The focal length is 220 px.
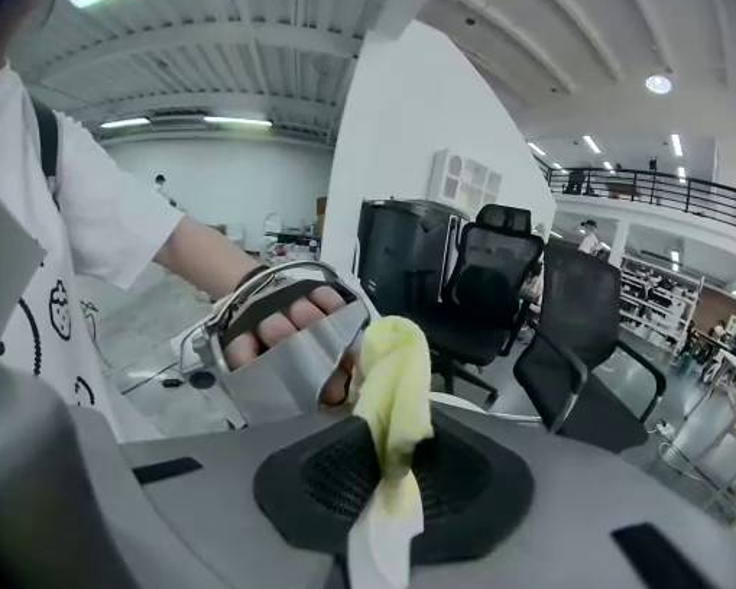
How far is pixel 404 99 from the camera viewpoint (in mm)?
1927

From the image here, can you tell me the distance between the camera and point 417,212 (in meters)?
1.224

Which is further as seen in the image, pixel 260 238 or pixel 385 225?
pixel 260 238

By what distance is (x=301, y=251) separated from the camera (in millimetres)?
1944

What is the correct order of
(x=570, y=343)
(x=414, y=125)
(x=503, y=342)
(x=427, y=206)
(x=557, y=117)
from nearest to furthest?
(x=570, y=343)
(x=503, y=342)
(x=427, y=206)
(x=414, y=125)
(x=557, y=117)

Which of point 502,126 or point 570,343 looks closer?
point 570,343

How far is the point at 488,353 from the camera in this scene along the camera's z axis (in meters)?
0.836

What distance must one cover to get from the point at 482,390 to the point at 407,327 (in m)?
1.422

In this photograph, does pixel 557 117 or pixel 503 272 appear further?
pixel 557 117

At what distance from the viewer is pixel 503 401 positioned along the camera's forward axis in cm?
113.1

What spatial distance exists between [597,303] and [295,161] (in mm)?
4552

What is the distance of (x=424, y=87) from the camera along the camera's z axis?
1929mm

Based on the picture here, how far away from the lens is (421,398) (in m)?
0.084

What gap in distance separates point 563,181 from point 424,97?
16.428 ft

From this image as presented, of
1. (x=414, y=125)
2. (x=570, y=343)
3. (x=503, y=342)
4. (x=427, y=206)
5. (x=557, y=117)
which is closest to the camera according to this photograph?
(x=570, y=343)

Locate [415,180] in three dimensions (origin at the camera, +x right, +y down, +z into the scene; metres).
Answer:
(0.537, -1.362, 2.355)

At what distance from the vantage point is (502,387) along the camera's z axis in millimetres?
1258

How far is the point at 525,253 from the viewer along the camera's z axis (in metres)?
1.049

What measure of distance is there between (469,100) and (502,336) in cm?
309.2

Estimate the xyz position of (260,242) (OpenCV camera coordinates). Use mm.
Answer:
(-1998, -947, 3867)

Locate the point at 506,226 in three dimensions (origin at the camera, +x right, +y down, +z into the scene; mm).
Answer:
(852, -427, 1147)

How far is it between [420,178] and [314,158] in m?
2.412

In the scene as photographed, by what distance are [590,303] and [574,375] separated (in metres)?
0.498
